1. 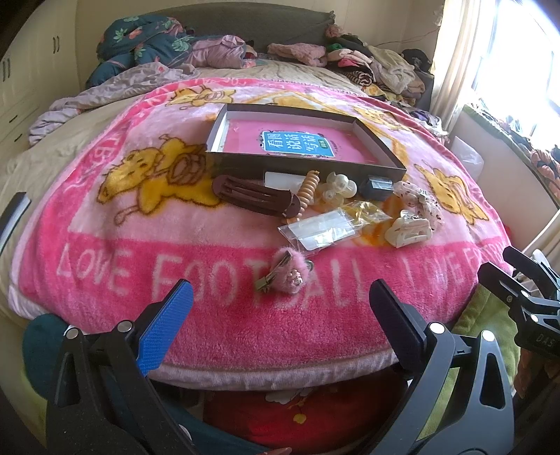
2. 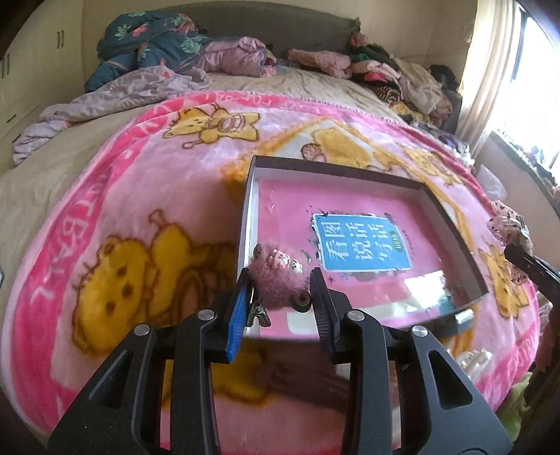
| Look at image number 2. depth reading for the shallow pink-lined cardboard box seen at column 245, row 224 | 7.7 inches |
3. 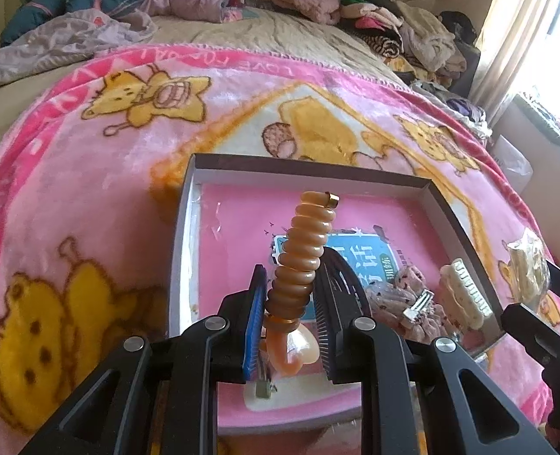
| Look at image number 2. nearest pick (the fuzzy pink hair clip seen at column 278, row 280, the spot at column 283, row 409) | the fuzzy pink hair clip seen at column 278, row 280 |
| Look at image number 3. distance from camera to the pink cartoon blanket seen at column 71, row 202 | 8.1 inches |
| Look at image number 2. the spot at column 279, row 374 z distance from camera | 5.3 inches |
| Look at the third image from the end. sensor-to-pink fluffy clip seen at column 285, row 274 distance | 7.1 inches |
